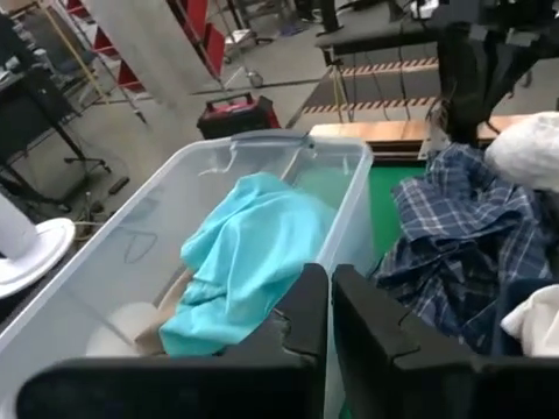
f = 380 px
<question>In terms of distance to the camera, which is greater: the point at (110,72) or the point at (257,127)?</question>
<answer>point at (110,72)</answer>
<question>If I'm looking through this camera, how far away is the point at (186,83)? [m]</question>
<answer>3.45</answer>
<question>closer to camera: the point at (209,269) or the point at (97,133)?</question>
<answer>point at (209,269)</answer>
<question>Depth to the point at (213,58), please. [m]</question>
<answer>3.36</answer>
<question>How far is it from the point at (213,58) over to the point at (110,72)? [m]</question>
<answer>1.17</answer>
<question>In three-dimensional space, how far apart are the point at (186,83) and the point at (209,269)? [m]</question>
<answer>3.31</answer>
